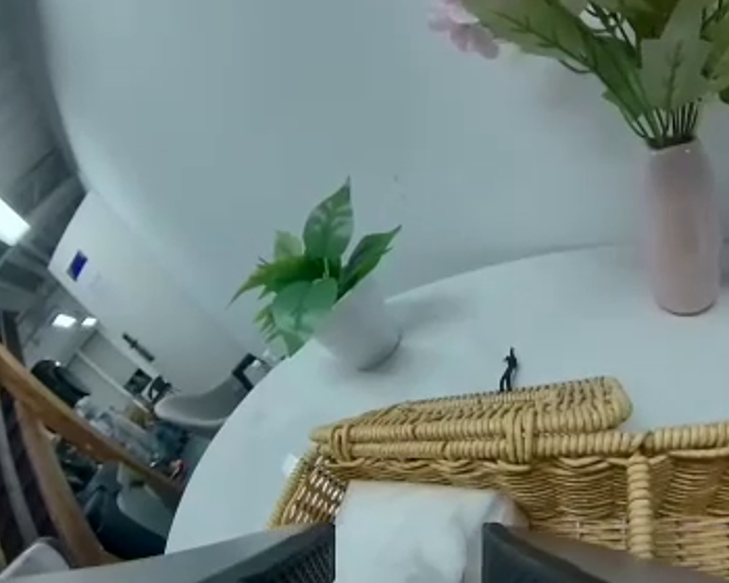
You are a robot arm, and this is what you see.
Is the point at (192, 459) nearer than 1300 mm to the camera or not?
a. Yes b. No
b. No
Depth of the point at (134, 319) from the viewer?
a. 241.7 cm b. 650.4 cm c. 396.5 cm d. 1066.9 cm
a. 241.7 cm
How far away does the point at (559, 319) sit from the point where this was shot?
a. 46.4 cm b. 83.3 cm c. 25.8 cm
c. 25.8 cm
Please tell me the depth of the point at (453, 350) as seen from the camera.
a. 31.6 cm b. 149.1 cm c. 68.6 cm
a. 31.6 cm
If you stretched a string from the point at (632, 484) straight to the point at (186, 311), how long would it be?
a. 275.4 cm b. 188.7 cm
a. 275.4 cm
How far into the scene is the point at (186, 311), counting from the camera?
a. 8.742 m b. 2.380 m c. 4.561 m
b. 2.380 m
